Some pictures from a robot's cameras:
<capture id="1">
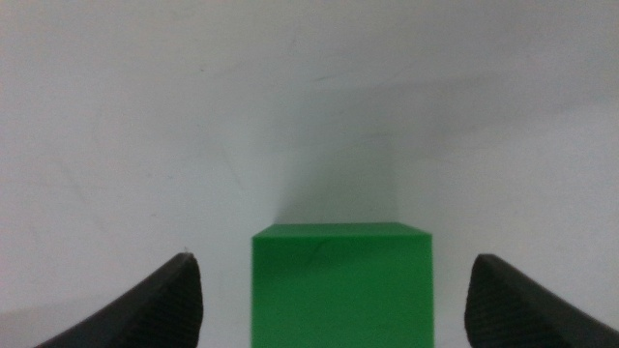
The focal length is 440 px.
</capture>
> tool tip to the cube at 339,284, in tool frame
right 2 millimetres, up 5 millimetres and back 3 millimetres
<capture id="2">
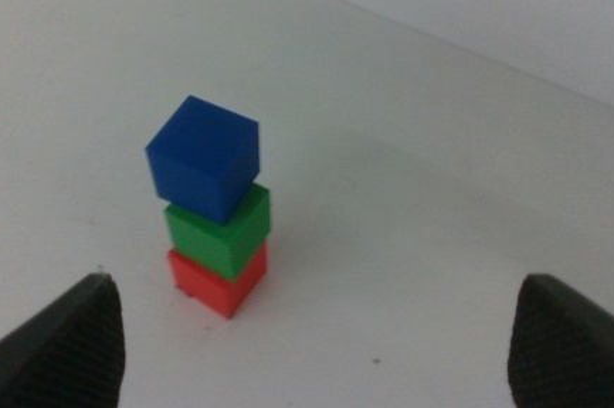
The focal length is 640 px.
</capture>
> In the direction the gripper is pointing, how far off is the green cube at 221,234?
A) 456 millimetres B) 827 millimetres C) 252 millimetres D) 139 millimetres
C
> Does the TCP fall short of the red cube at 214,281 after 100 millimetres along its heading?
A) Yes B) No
A
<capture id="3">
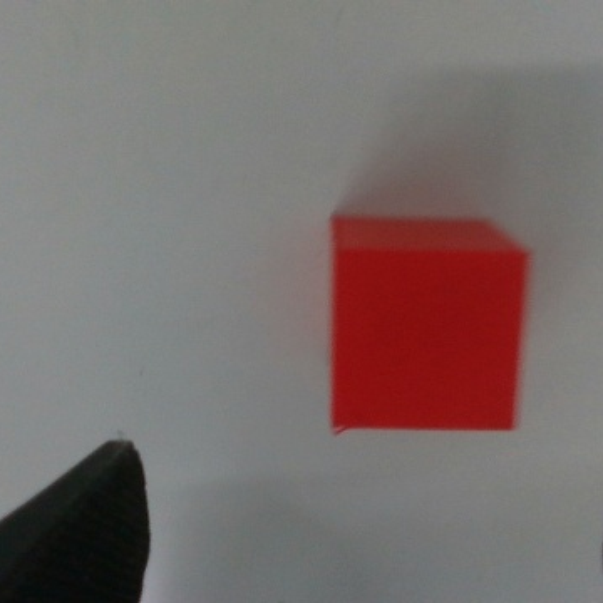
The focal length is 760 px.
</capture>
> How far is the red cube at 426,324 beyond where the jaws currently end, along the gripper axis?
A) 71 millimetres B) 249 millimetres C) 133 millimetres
A
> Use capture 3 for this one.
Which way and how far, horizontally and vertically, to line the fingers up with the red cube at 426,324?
right 16 millimetres and up 3 millimetres
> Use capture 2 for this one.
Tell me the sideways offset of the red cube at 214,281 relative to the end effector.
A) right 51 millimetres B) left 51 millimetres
B
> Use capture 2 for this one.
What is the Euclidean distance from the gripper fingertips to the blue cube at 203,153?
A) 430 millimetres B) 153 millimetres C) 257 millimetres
C
